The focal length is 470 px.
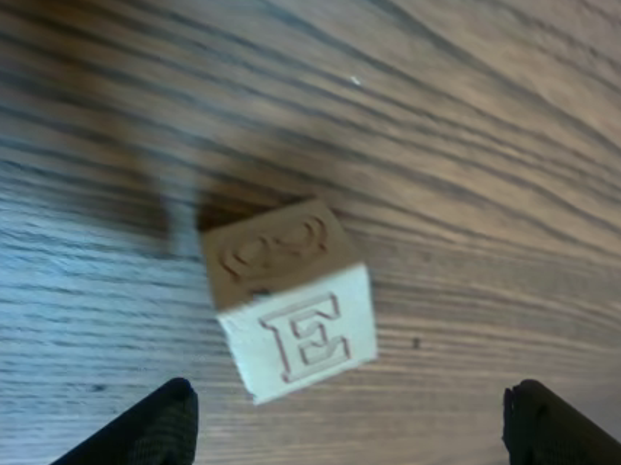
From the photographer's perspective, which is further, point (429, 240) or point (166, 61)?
point (429, 240)

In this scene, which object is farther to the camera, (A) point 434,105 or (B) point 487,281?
(B) point 487,281

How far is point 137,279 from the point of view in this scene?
11.4cm

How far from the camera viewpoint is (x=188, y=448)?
9.4cm

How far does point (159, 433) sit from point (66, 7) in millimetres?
73

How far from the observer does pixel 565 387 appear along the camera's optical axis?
0.698ft

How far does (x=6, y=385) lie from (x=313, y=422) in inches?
3.60

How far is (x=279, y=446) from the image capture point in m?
0.165

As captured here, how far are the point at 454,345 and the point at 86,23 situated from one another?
0.144 meters

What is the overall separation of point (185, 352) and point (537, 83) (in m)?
0.118

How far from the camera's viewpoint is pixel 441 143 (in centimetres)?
12.0

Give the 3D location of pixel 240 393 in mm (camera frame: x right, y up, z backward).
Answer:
(-21, -49, -145)

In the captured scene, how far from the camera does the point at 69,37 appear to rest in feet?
0.280

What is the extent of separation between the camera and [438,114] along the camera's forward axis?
0.380 feet

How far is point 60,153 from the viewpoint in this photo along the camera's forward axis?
95 millimetres

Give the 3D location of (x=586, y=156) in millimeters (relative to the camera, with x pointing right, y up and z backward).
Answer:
(85, 24, -139)

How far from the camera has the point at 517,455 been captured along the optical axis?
8.7 cm

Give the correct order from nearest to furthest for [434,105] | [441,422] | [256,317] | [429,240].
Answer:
[256,317]
[434,105]
[429,240]
[441,422]

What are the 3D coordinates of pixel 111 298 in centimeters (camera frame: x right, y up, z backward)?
(-4.6, -1.6, -11.4)

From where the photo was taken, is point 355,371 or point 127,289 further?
point 355,371

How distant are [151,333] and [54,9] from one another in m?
0.075

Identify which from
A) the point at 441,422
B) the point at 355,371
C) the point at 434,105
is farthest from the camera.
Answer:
the point at 441,422

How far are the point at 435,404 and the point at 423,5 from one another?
14.6 cm
